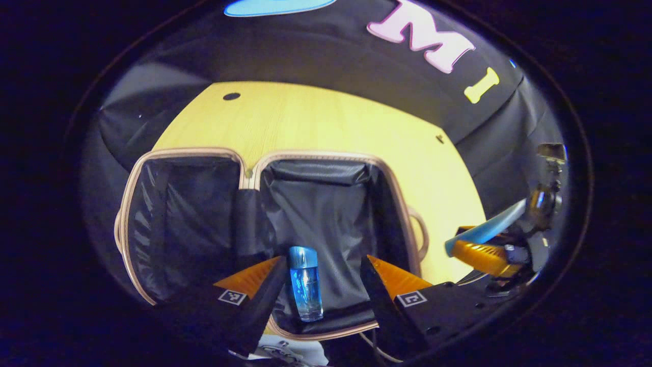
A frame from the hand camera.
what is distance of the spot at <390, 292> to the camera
Its depth is about 8.0 cm.

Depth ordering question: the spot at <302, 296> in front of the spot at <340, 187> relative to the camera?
Yep.

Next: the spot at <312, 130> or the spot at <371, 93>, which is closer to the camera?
Closer: the spot at <312, 130>

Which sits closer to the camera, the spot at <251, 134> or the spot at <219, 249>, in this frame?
I'd say the spot at <219, 249>.

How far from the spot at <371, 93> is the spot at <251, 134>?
I'd say 43.8 cm.

